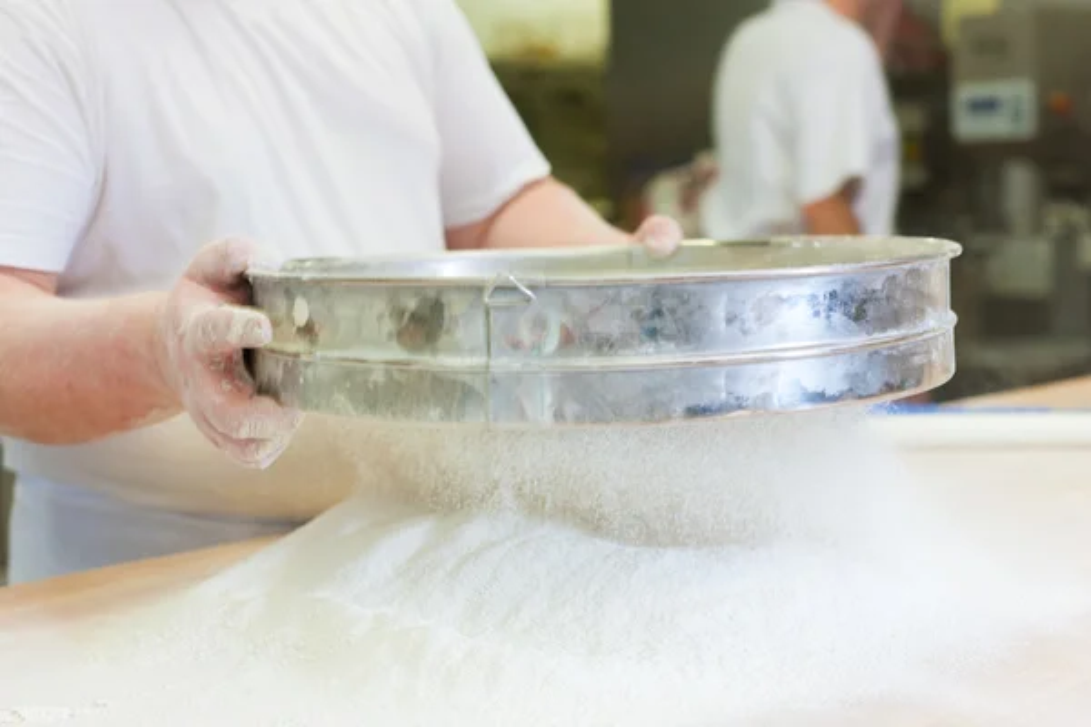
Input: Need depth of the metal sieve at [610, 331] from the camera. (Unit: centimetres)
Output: 113.7
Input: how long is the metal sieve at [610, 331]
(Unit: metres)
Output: 0.390
